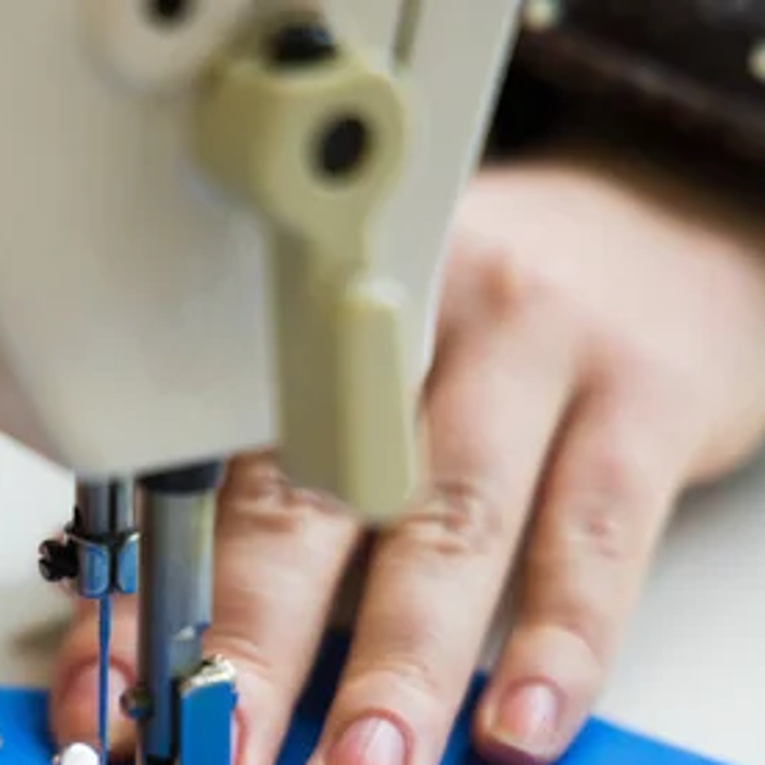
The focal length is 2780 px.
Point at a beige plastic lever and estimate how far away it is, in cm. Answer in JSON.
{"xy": [322, 239], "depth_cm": 28.6}
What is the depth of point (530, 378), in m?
0.445
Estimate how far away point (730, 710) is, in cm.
40.1
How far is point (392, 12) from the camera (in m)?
0.299
